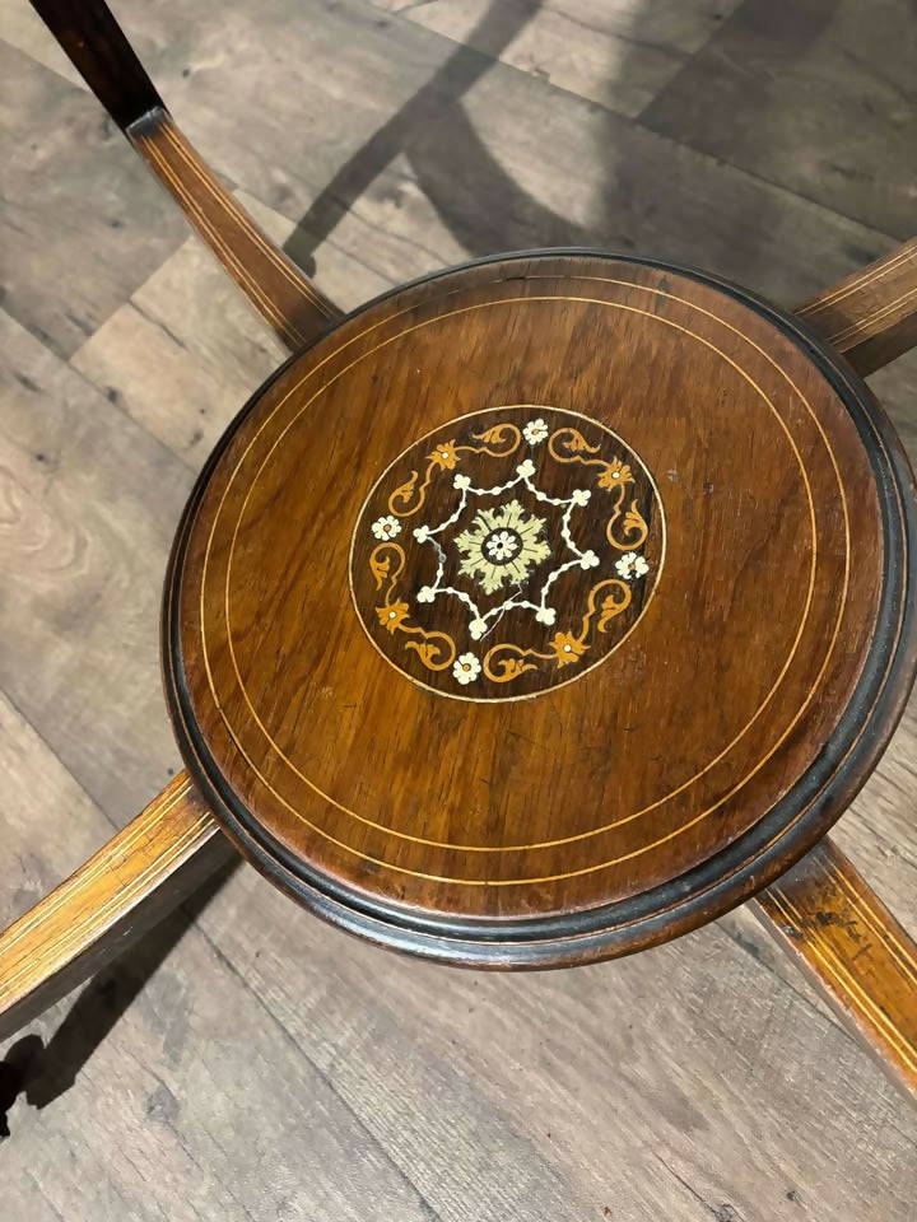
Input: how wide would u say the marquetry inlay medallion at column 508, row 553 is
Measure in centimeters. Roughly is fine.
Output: 11
